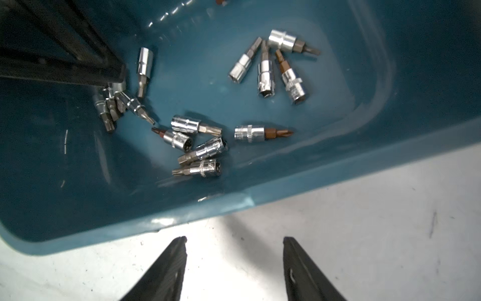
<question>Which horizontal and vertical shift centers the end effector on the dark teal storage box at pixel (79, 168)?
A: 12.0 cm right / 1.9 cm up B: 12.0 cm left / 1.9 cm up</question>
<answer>B: 12.0 cm left / 1.9 cm up</answer>
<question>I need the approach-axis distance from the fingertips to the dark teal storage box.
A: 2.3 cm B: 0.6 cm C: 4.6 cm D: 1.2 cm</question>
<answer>C: 4.6 cm</answer>
